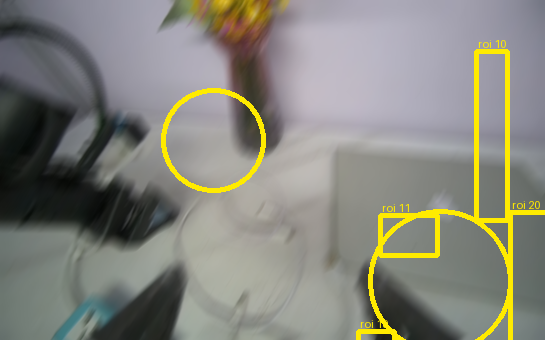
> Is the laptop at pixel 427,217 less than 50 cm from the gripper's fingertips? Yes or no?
yes
